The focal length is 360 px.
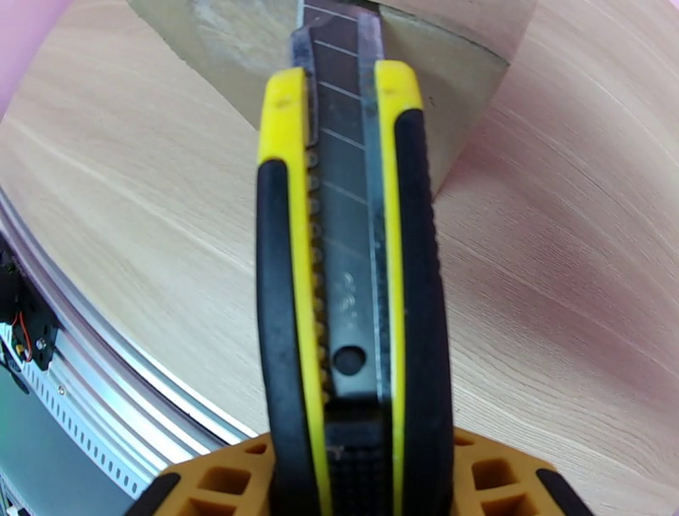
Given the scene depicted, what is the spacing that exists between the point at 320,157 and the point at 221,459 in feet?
0.228

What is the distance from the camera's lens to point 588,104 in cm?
21.4

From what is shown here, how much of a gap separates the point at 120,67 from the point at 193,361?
28.6 cm

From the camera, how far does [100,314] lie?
0.795 ft

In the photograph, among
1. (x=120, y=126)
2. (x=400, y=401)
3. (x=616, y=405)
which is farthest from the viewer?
(x=120, y=126)

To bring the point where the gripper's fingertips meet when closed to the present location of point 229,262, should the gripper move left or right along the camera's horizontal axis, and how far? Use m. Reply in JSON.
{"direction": "left", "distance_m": 0.085}

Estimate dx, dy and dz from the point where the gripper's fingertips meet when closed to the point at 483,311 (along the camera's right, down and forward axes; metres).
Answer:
(0.084, -0.019, 0.131)

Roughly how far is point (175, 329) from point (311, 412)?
0.716 feet

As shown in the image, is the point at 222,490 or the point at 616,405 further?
the point at 616,405

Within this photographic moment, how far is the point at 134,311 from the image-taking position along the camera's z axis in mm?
239

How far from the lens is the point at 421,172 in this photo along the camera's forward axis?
60 millimetres

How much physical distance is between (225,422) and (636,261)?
34.4cm

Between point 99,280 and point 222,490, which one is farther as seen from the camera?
point 99,280

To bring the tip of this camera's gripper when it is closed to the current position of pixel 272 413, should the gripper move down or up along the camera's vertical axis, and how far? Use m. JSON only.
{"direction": "up", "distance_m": 0.023}

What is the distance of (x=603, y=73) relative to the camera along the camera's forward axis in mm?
212

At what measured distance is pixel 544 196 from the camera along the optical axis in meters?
0.218

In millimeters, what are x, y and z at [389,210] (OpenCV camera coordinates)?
(6, -9, 60)

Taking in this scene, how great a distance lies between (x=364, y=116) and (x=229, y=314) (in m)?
0.198

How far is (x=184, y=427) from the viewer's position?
237mm

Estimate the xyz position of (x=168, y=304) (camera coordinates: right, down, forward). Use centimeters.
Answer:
(-13.4, 2.8, 23.7)

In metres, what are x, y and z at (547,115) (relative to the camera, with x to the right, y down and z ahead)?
(0.147, -0.112, 0.217)

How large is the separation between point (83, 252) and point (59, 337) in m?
0.095

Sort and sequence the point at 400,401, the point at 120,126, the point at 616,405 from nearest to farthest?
the point at 400,401
the point at 616,405
the point at 120,126

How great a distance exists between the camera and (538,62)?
0.217m

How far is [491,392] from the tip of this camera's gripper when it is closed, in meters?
0.165

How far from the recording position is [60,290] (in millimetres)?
247

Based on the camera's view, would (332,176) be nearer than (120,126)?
Yes
